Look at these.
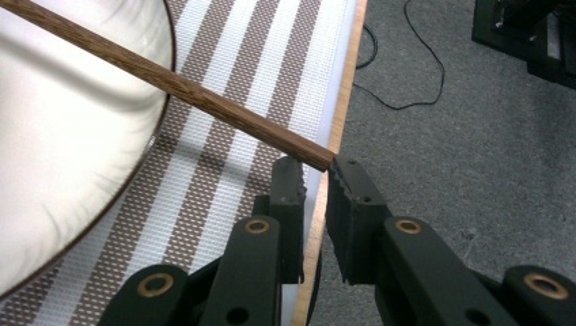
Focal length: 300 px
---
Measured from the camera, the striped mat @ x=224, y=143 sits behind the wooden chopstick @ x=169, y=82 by 4.6cm.
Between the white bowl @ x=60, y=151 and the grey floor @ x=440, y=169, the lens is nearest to the white bowl.
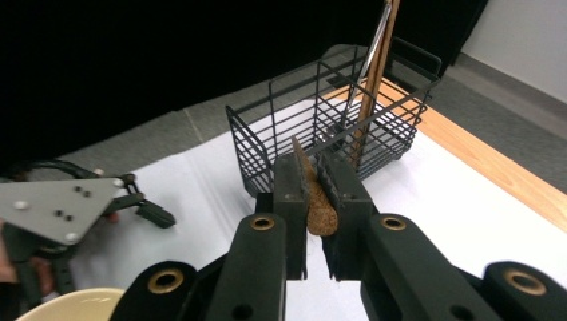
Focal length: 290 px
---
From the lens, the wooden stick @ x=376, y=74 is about 31.8cm away.
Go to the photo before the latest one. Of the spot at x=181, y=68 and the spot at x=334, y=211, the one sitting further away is the spot at x=181, y=68.
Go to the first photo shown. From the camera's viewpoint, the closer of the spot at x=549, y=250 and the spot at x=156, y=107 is the spot at x=156, y=107.
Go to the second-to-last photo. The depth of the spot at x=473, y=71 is 102.6cm.
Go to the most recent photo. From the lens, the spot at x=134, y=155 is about 116.9cm away.
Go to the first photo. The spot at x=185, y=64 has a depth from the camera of 14.2cm.
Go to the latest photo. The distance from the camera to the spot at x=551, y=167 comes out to 117.5cm.
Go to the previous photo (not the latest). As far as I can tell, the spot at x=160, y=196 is 12.2cm from the camera.
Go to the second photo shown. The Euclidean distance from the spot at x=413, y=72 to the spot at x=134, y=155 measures 149.2cm.
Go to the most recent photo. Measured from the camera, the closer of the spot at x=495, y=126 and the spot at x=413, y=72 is the spot at x=495, y=126.
